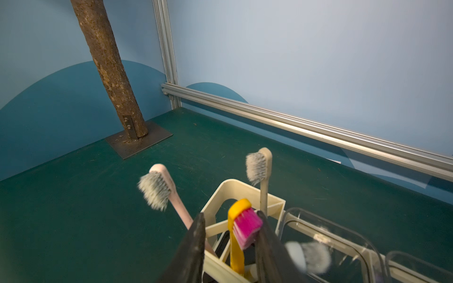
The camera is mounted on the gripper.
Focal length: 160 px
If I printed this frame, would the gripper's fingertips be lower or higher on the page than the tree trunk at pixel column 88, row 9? lower
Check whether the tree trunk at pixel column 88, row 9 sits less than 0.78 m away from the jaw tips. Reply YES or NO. YES
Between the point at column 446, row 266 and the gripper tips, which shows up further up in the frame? the gripper tips
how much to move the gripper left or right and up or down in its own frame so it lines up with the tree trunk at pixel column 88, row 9 left: 0.274 m and up: 0.150 m
